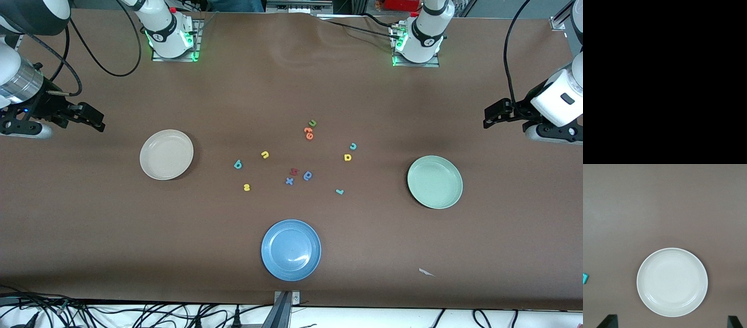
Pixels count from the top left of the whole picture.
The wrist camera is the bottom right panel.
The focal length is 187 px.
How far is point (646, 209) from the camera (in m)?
0.522
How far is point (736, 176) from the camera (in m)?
0.510
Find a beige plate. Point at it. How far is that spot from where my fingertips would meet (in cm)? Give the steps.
Where the fingertips would meet: pixel (674, 320), depth ≈ 16.4 cm
Beige plate: pixel (672, 283), depth ≈ 53.9 cm
Forward = object depth - fingertip depth = 53.9 - 16.4 = 37.5 cm
Right of the fingertips ≈ -3.0 cm
Down from the fingertips ≈ 2.9 cm
Distance = √(forward² + right² + down²) = √(37.5² + (-3.0)² + 2.9²) = 37.7 cm
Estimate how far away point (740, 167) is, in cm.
50.8
